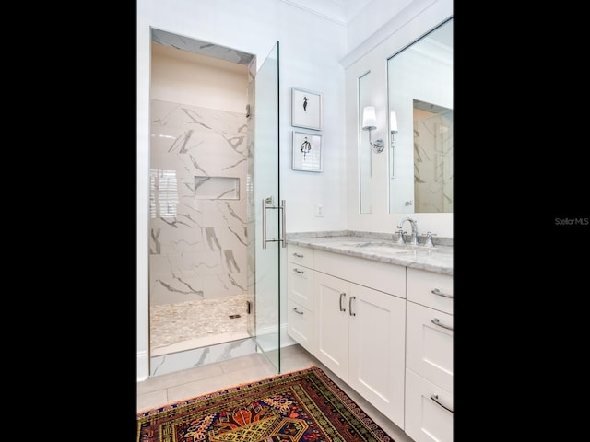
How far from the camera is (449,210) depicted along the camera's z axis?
64.4 inches

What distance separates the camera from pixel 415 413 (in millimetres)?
1094

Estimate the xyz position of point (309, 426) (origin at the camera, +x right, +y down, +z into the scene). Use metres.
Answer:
(0.06, 0.93, 1.29)

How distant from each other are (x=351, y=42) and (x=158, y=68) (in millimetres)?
1950

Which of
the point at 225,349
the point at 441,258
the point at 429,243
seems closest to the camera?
the point at 441,258

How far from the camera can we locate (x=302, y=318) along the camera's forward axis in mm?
1918

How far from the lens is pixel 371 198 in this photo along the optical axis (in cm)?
216

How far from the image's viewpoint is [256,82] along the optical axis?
78.8 inches

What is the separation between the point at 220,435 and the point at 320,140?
6.51 feet

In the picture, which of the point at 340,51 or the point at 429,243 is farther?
the point at 340,51

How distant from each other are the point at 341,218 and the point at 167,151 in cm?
195

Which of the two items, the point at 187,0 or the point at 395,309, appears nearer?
the point at 395,309

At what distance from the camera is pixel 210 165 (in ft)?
10.5

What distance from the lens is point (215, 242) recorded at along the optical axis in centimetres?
324

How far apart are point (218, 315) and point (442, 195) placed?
212 cm

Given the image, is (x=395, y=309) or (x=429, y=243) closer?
(x=395, y=309)

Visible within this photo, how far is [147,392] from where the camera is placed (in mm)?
1610

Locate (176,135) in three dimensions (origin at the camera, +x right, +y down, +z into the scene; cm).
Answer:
(-125, -90, 304)

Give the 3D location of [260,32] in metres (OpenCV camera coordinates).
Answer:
(-0.25, -1.39, 2.12)

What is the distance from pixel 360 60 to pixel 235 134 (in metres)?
1.62

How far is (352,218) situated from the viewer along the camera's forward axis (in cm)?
236

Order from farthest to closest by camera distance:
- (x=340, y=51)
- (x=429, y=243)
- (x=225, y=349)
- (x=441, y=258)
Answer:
(x=340, y=51), (x=225, y=349), (x=429, y=243), (x=441, y=258)

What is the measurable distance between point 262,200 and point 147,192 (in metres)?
0.71
